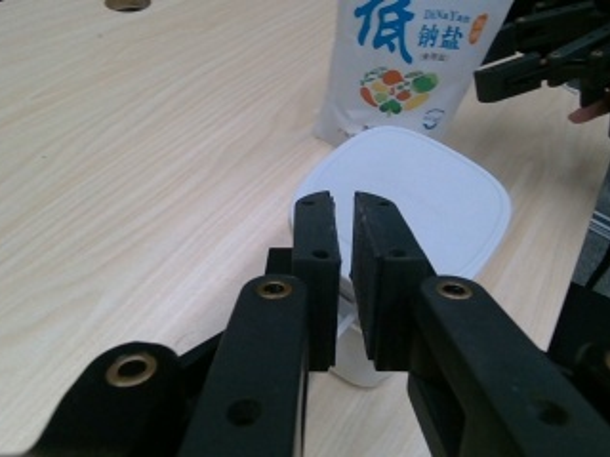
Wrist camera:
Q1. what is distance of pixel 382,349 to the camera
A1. Approximately 88 millimeters.

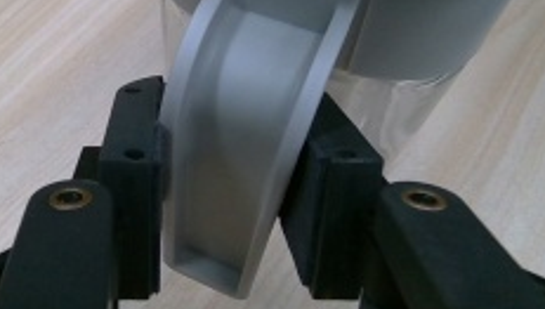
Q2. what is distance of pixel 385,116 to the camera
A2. Approximately 120 millimeters.

